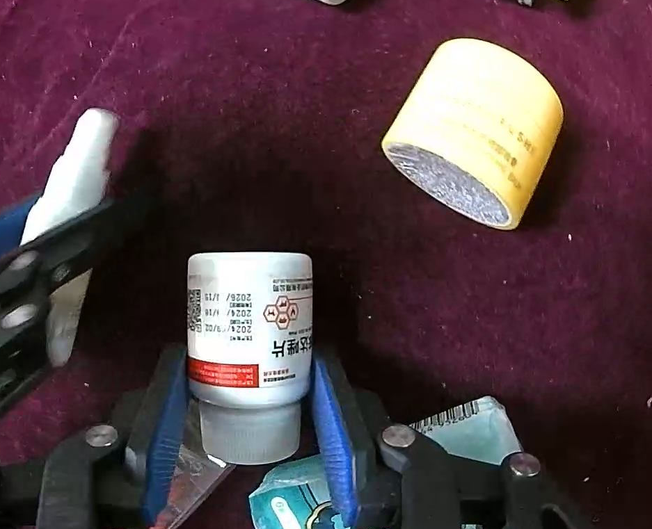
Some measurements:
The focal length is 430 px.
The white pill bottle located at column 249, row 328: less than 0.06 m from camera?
no
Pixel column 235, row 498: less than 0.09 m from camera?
no
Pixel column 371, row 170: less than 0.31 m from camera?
yes
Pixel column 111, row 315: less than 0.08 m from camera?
no
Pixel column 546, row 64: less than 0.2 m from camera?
yes
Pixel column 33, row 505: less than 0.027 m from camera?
no
